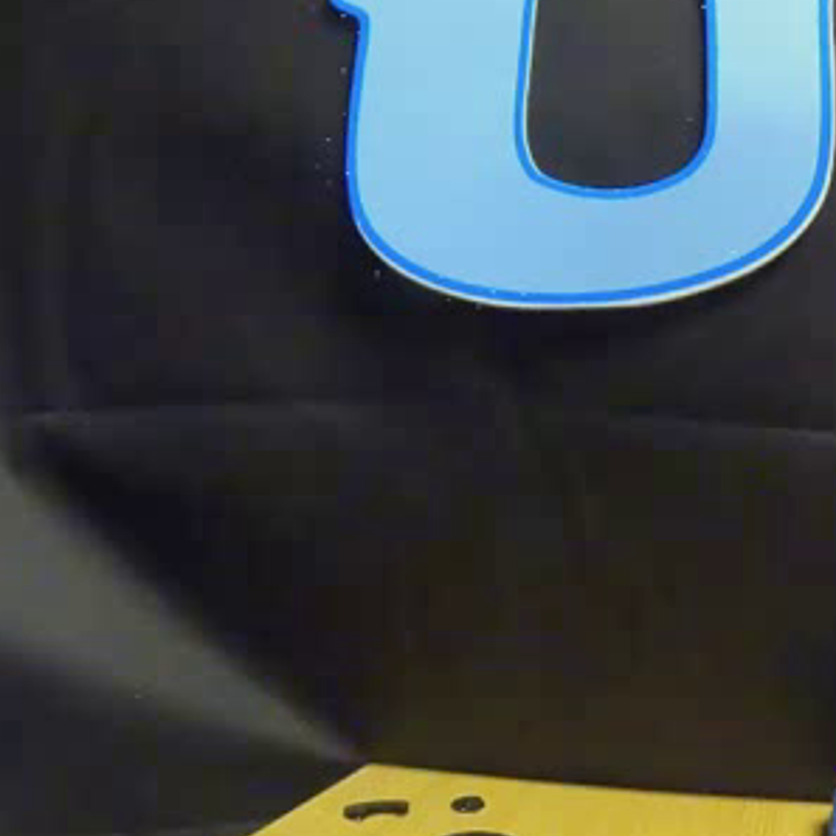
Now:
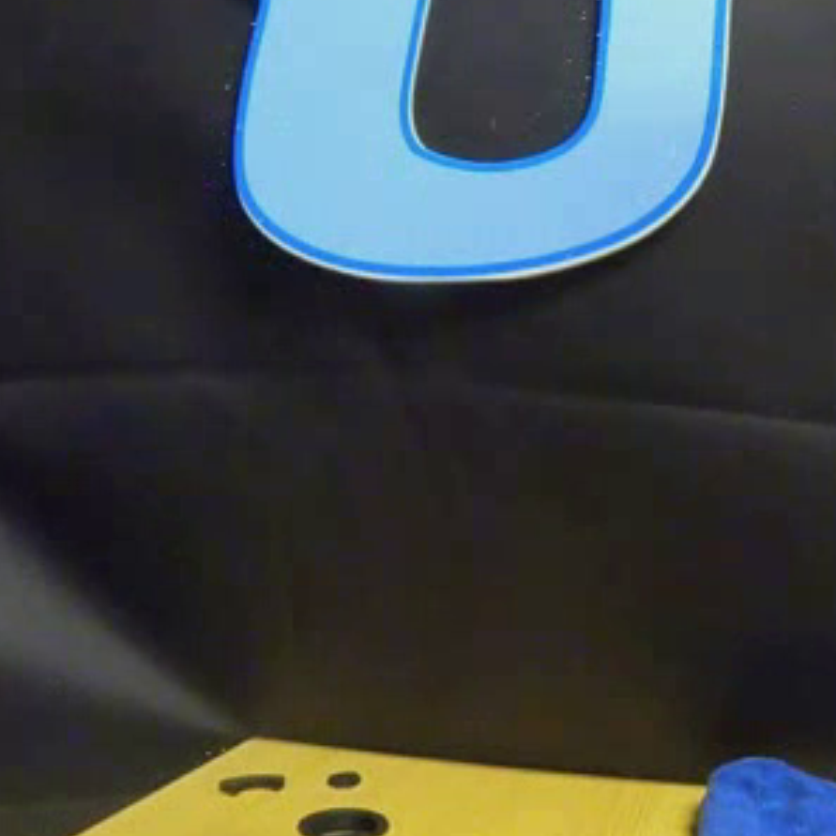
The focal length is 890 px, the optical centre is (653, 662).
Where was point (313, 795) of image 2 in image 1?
[440, 819]
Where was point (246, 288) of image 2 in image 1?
[362, 315]
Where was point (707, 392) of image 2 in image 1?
[832, 415]
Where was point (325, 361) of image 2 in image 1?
[448, 388]
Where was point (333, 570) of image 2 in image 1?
[459, 595]
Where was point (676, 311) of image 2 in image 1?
[798, 335]
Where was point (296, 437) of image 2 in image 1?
[420, 463]
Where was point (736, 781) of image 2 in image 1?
out of view
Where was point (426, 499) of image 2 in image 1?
[553, 524]
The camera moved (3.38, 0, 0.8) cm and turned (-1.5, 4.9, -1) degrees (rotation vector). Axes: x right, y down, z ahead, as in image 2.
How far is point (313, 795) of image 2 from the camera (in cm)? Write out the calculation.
Same point in image 1: (440, 819)
Lens distortion: too large to triangulate
Estimated depth ≈ 56.6 cm
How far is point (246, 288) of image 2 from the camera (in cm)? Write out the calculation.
Same point in image 1: (362, 315)
Lens distortion: too large to triangulate
Estimated depth ≈ 46.1 cm
